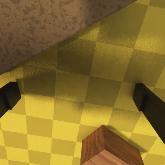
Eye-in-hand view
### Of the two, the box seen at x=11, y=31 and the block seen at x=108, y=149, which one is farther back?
The block

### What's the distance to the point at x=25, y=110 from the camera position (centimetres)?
13.9 centimetres

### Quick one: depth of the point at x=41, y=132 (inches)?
6.0 inches

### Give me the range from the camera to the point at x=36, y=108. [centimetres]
13.7 centimetres

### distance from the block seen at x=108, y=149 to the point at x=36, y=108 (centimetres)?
8.3 centimetres

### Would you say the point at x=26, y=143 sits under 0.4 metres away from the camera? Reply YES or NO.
YES

